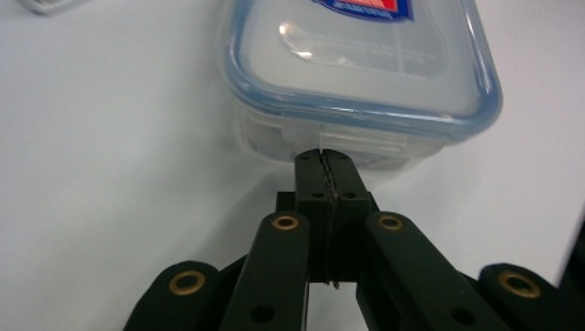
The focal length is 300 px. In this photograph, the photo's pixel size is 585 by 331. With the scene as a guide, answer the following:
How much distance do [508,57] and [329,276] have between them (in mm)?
188

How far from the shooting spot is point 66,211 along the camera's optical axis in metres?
0.113

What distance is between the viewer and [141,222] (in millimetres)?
115

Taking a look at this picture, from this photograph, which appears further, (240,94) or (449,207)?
(449,207)

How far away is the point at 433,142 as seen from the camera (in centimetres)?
10.4

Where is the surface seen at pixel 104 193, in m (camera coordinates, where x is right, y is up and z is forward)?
(-0.075, -0.011, 0.118)

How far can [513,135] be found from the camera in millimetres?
158

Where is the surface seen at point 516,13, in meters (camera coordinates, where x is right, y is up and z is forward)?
(0.153, 0.104, 0.203)

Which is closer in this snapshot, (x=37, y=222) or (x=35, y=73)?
(x=37, y=222)

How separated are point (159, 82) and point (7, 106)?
62 mm

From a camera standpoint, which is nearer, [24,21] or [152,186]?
[152,186]

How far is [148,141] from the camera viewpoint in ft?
0.425

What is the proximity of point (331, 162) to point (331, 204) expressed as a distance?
0.022m

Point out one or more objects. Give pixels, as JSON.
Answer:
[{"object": "clear container", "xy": [359, 76]}]

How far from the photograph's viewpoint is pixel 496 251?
0.424 ft

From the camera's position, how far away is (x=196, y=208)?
0.120 meters

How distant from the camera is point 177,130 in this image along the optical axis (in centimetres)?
13.3

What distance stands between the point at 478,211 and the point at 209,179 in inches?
4.77
